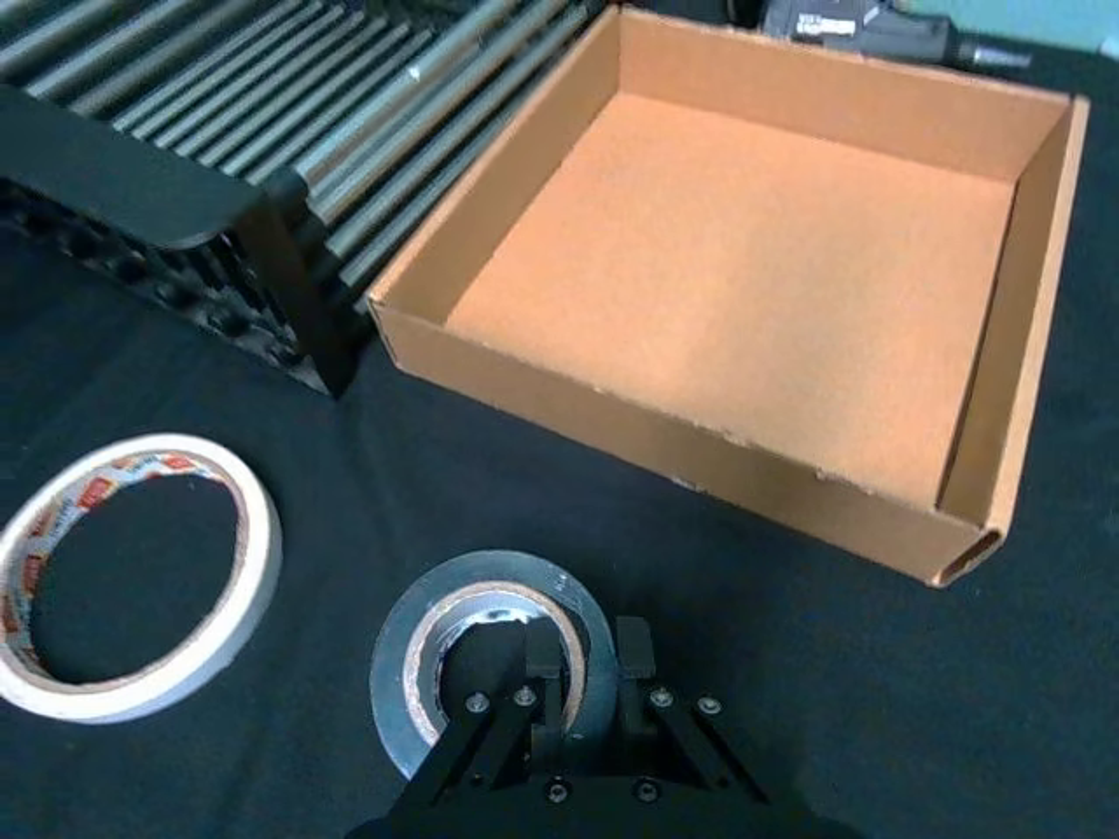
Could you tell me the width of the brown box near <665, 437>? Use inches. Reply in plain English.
The real width of the brown box near <665, 437> is roughly 8.1 inches.
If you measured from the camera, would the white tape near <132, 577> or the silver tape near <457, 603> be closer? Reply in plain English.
Between the white tape near <132, 577> and the silver tape near <457, 603>, the one closer to the camera is the silver tape.
